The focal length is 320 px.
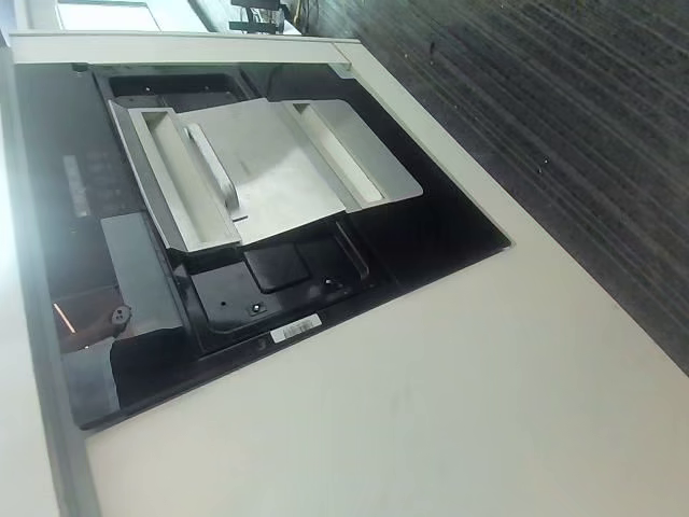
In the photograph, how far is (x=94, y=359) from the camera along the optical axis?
0.222 meters

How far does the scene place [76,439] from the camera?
7.31 inches

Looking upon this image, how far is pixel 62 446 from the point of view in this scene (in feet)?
0.584

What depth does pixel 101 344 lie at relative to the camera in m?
0.228
